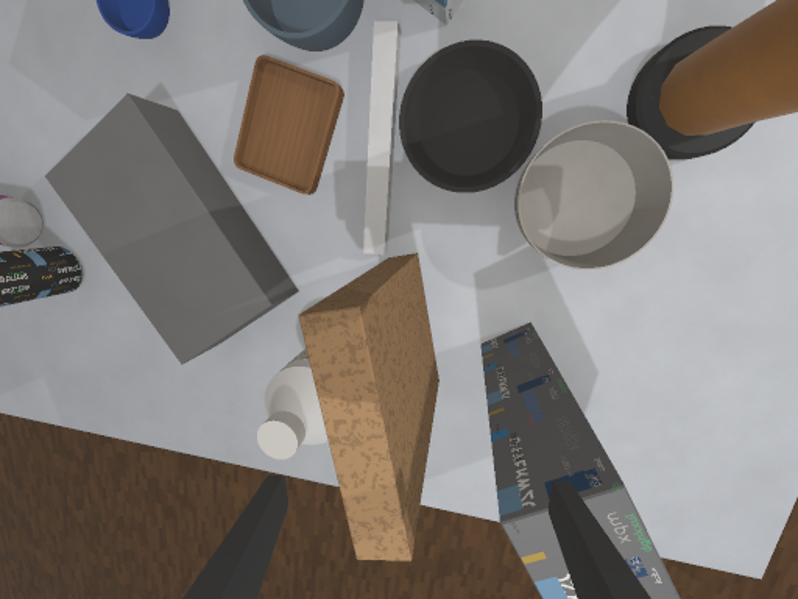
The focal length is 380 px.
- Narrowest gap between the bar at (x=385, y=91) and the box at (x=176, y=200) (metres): 0.086
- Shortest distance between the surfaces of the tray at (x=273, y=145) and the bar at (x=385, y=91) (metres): 0.029
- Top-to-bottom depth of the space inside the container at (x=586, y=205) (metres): 0.050
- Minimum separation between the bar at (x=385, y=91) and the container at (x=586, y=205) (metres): 0.110
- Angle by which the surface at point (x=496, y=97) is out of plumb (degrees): 90
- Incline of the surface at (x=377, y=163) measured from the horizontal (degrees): 0
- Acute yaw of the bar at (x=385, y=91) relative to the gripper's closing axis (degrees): 85
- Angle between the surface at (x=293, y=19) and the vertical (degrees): 90
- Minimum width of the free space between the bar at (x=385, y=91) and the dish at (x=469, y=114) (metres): 0.009
